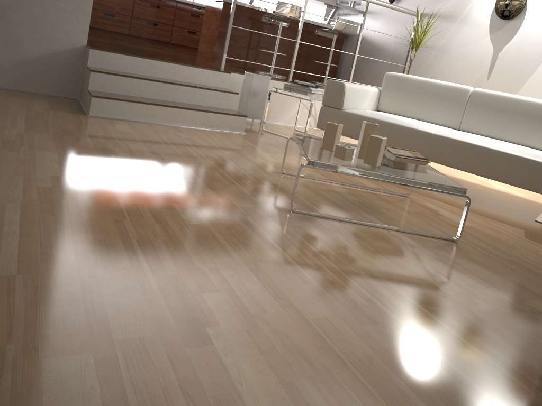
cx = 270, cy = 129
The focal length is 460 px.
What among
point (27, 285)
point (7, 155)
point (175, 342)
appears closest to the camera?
point (175, 342)

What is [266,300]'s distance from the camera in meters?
1.26

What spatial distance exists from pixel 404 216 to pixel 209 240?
1.17 m

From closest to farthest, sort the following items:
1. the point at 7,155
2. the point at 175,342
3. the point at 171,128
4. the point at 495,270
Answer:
the point at 175,342
the point at 495,270
the point at 7,155
the point at 171,128

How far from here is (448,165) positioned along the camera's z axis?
300cm

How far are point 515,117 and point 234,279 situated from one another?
2.77m

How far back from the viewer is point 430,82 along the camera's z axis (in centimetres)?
375

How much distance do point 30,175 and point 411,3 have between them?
15.8 ft

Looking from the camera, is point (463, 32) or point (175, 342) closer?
point (175, 342)

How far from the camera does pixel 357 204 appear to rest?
2.39 m

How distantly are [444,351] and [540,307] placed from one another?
612 mm

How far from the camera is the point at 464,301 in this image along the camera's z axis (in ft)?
4.94

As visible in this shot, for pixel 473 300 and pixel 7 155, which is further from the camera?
pixel 7 155

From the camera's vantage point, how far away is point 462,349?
122 cm

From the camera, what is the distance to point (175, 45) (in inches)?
281

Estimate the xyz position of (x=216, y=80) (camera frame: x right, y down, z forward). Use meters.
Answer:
(-0.48, -0.44, 4.13)

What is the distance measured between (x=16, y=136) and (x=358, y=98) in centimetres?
238

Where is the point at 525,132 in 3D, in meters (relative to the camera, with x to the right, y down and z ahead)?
(1.80, 0.03, 3.28)

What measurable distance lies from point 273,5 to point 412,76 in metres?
5.00

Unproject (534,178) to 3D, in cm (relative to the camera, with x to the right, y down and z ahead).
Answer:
(154, 29, 271)

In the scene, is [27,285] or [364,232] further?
[364,232]

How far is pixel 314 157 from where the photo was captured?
2.07 meters

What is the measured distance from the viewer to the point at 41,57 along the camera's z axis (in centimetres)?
368
